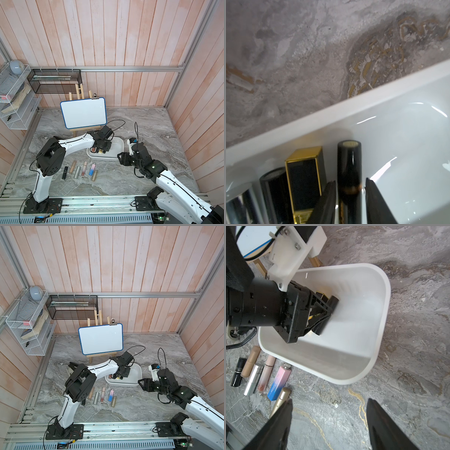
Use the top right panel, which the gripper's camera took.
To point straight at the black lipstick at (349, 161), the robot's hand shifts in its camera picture up.
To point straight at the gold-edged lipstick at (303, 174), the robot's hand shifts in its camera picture up.
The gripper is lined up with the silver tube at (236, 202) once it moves 0.08 m to the left and 0.01 m down.
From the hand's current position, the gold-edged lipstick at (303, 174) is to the left.
